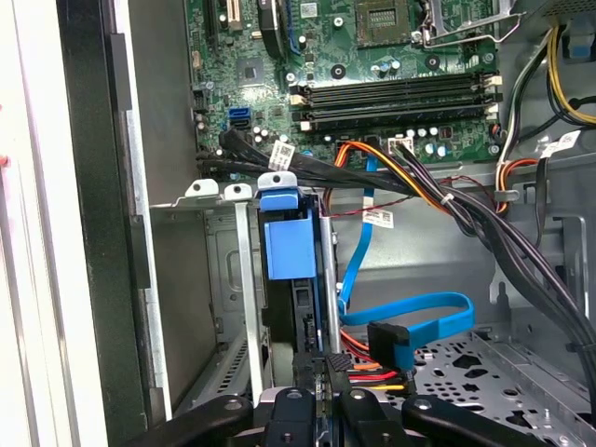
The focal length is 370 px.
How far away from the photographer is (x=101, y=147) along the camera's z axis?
5.96 inches

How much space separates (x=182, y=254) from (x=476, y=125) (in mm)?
250

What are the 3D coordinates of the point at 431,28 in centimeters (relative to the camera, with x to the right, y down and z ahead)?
(10.7, -15.9, 29.0)

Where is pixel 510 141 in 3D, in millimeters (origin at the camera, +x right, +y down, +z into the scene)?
(169, -69, 288)

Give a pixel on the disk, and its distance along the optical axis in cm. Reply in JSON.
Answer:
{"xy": [288, 247], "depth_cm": 16.6}

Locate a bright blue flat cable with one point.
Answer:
[430,332]

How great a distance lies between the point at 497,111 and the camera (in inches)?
11.67

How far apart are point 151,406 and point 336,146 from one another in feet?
0.721

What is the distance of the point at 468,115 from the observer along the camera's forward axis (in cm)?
29.1

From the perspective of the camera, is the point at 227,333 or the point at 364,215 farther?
the point at 227,333

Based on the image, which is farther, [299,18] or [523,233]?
[299,18]

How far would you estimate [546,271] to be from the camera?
8.15 inches

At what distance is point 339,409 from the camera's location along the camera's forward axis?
4.39 inches

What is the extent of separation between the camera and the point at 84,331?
1.127ft

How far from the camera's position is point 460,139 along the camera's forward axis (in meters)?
0.297

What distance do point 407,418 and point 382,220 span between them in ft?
0.558

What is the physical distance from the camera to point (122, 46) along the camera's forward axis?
15.5 centimetres

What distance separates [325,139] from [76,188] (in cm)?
19.2
